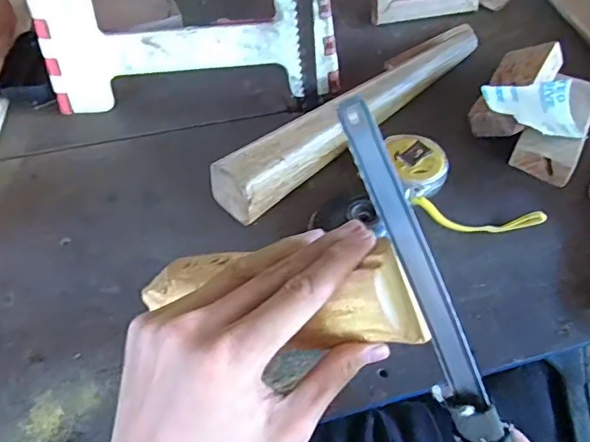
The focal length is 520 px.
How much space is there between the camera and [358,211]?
430 mm

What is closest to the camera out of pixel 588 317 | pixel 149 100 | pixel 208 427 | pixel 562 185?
pixel 208 427

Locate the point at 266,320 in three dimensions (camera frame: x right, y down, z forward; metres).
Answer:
(-0.012, 0.042, 0.221)

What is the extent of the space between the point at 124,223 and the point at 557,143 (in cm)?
40.4

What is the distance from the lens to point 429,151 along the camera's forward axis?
0.476m

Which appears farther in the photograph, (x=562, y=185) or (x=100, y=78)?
(x=100, y=78)

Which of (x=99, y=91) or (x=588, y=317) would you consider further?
(x=99, y=91)

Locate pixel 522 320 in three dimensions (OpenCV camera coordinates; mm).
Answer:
(181, 79, 397)

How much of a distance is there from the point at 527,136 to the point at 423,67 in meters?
0.140

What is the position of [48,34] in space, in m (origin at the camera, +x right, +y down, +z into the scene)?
(-0.225, -0.171, 0.504)

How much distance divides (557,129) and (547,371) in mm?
249

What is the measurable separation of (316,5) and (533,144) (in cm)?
25.0

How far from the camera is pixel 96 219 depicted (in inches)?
18.91

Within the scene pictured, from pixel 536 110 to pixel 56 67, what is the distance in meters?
0.463

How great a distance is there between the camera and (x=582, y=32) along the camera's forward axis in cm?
62.4

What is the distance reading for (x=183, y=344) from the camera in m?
0.216

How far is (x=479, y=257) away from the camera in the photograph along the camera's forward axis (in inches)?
17.03

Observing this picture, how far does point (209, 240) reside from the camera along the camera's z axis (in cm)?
45.7

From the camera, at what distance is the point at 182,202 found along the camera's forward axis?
48.5 cm

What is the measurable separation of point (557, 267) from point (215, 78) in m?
0.421

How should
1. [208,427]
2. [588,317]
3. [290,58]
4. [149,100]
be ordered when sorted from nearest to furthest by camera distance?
[208,427] → [588,317] → [290,58] → [149,100]

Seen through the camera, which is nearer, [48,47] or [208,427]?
[208,427]

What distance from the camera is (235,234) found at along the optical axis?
0.457 meters
